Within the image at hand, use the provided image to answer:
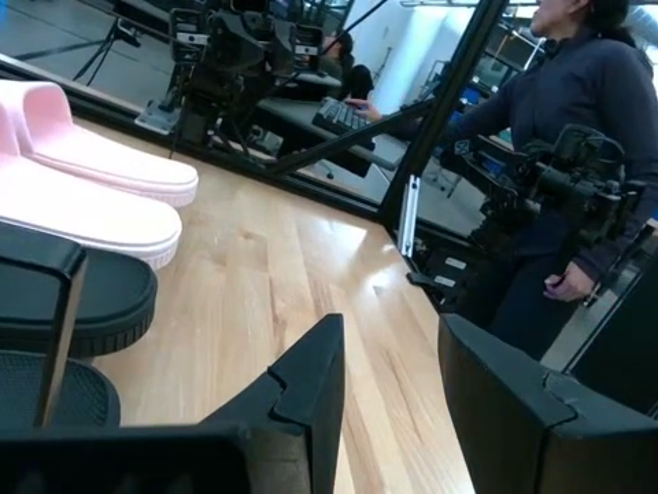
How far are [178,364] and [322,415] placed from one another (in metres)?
0.270

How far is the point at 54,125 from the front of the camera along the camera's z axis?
0.391 metres

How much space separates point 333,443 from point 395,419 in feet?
0.943

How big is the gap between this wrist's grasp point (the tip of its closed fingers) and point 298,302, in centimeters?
34.3

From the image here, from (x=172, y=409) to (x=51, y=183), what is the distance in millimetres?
181

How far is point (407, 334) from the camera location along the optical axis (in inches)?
18.76

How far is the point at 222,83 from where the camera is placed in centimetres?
67.5

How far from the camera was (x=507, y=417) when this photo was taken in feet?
0.221

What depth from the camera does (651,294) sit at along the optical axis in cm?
182.5

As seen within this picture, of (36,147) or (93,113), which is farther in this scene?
(93,113)

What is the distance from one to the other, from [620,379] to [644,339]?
0.206 metres

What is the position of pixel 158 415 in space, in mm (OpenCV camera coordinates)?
(-102, 101, 269)

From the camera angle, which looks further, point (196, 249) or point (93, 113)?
point (93, 113)

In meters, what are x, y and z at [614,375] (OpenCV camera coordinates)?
(1.263, 0.566, 1.878)

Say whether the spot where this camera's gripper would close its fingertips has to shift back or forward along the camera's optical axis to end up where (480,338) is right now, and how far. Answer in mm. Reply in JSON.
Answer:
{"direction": "back", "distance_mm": 22}

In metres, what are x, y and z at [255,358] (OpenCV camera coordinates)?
(-0.057, 0.087, 0.348)

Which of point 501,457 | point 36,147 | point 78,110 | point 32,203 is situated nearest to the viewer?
point 501,457

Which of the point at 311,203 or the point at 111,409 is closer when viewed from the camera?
the point at 111,409

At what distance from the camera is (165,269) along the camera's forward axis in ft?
1.335

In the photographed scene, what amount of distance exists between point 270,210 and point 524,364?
57.4cm

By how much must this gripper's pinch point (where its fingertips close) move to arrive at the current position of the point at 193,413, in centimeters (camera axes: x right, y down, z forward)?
(-10.0, 8.4, 17.1)

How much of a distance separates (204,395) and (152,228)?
0.391 feet

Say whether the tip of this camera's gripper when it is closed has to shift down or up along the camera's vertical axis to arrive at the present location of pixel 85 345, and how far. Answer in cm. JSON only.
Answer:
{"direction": "down", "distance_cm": 2.9}

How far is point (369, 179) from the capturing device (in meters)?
0.882

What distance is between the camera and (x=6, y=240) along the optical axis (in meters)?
0.085

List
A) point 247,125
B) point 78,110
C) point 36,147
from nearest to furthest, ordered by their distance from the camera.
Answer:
1. point 36,147
2. point 78,110
3. point 247,125

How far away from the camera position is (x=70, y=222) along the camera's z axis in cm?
28.6
